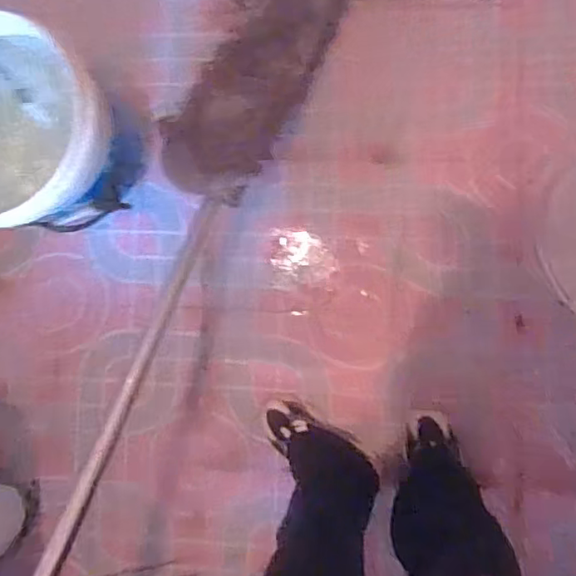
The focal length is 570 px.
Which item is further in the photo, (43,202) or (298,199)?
(298,199)

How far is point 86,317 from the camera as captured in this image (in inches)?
47.12

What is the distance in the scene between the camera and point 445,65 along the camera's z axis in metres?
1.085

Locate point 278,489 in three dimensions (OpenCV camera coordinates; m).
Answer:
(-0.021, 0.377, 1.169)

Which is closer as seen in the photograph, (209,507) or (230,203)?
(230,203)

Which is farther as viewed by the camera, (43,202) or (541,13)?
(541,13)

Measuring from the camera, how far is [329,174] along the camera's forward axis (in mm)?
1117

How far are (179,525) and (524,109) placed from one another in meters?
1.059

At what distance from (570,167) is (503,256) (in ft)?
0.677

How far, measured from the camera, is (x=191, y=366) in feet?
3.865

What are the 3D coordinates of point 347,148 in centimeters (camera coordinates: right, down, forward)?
(11.5, -28.0, 110.9)

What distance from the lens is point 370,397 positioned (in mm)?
1119

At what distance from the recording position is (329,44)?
1.067 meters

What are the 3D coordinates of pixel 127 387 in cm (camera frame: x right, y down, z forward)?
(-19.2, 11.4, 70.4)

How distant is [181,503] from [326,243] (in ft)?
1.943

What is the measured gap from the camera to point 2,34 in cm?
85.3

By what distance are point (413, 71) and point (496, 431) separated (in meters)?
0.710

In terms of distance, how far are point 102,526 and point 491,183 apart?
3.334 feet

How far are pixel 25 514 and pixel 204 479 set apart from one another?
344mm

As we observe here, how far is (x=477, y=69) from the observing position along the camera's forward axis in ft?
3.558

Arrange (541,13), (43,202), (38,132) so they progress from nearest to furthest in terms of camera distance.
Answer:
1. (43,202)
2. (38,132)
3. (541,13)

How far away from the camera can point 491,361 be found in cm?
113.8

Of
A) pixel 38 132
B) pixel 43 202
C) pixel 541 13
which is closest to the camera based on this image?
pixel 43 202
